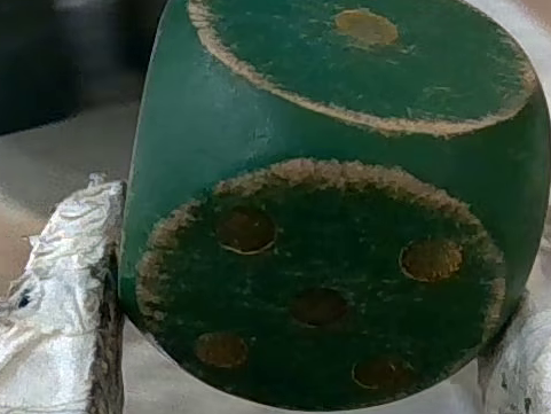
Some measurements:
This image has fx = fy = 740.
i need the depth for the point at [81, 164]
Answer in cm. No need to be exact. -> 129
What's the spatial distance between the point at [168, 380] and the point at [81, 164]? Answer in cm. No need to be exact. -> 53
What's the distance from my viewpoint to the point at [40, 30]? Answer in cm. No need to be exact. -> 127
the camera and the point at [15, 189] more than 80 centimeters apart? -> yes
